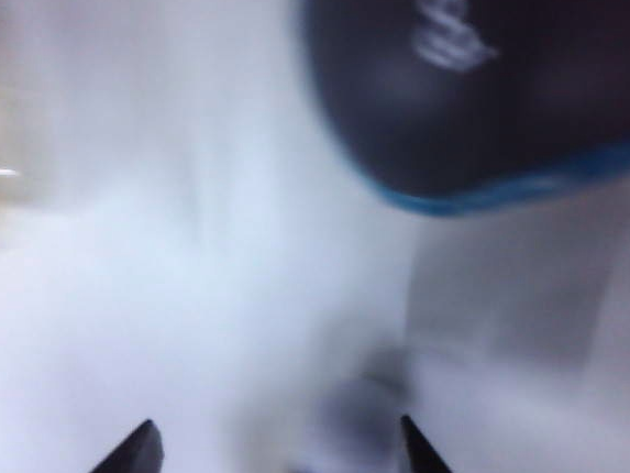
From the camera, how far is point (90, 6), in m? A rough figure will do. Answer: Roughly 0.13 m.
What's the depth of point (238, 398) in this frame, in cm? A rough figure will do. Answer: Point (238, 398) sits about 15 cm away.
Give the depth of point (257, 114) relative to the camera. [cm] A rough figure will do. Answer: Close to 12 cm.
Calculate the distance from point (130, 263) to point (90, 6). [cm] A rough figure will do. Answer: They're about 7 cm apart.
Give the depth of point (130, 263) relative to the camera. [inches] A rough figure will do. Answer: 6 in or so.
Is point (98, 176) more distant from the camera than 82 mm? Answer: yep
